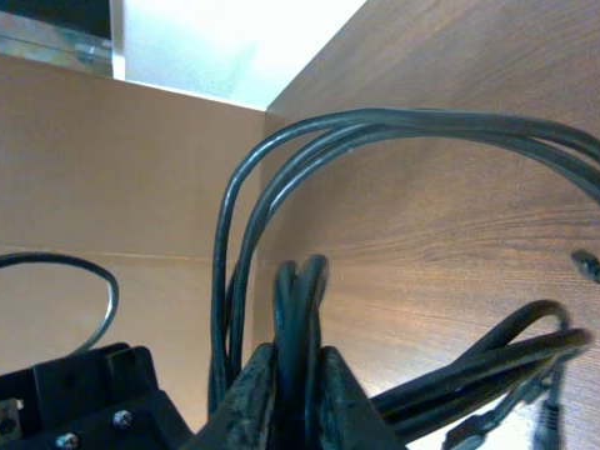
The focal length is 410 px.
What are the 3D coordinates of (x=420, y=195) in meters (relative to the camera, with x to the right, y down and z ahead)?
(0.145, -0.035, 0.487)

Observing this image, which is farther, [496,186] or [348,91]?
[348,91]

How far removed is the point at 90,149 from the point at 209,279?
408 millimetres

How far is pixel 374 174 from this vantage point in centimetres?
58.5

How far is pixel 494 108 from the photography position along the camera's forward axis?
0.395m

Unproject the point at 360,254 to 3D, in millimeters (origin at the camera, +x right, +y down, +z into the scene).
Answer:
(89, 43, 599)

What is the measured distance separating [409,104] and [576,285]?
0.302 metres

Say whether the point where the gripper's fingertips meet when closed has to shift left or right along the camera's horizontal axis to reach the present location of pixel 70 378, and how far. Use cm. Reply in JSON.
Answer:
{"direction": "left", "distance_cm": 10.3}

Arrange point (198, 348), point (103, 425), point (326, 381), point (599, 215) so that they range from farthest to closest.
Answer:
point (198, 348), point (599, 215), point (103, 425), point (326, 381)

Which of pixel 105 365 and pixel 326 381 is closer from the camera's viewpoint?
pixel 326 381

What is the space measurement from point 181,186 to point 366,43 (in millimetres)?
571

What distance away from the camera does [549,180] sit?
33.7 centimetres

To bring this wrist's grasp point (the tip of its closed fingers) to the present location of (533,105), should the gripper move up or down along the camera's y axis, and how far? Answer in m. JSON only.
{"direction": "up", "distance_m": 0.140}

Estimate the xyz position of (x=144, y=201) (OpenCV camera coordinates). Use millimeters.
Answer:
(-368, -55, 962)

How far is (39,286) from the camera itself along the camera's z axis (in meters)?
0.854

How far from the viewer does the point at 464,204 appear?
420 millimetres

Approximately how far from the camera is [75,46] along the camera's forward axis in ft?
5.414

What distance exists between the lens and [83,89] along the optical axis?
37.04 inches

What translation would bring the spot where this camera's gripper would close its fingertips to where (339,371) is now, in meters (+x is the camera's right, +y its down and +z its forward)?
(0.007, -0.006, -0.016)

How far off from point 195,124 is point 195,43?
25.6 centimetres

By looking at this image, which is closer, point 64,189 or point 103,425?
point 103,425

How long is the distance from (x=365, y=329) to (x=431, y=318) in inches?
5.46

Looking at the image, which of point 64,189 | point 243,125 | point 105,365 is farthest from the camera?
point 243,125

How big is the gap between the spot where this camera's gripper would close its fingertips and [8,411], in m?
0.140

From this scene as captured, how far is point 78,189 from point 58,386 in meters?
0.847

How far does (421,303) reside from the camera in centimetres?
46.8

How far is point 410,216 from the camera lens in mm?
501
